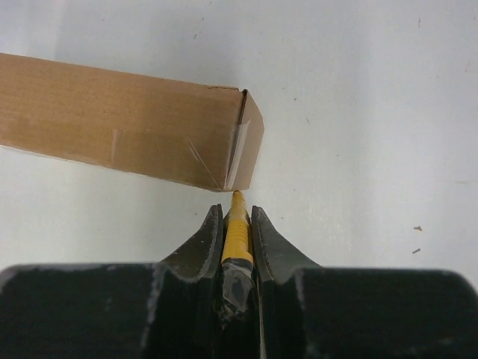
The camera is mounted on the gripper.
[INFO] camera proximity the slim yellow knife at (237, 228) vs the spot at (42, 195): the slim yellow knife at (237, 228)
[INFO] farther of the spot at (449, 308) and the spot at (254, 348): the spot at (254, 348)
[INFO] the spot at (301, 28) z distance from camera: 0.239 meters
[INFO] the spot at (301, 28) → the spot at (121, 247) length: 0.235 meters
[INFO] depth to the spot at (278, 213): 0.229 meters
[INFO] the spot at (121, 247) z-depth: 0.242 meters
